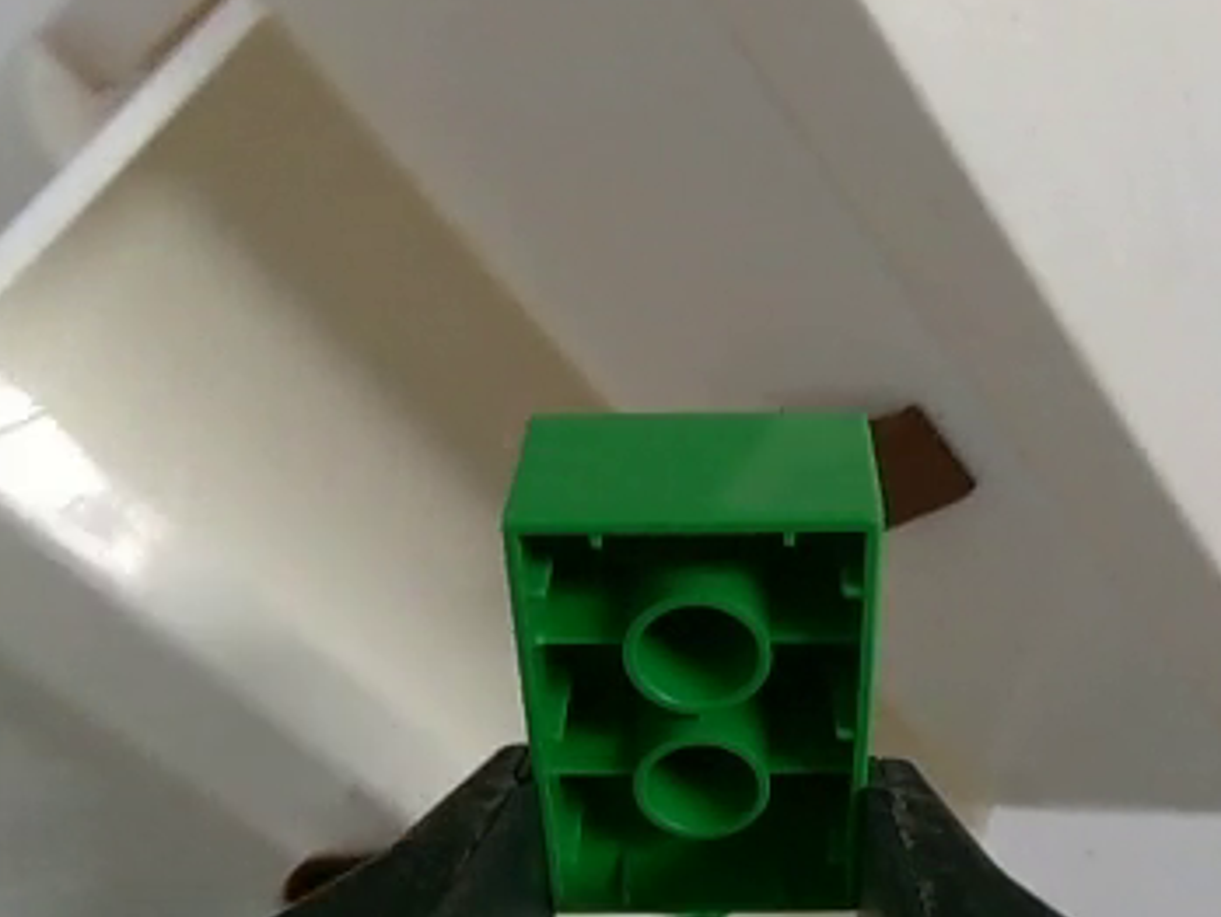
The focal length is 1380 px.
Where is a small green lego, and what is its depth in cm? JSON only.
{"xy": [687, 554], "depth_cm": 12.6}
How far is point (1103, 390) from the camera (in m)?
0.210
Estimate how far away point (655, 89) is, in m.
0.198
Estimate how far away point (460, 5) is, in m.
0.200
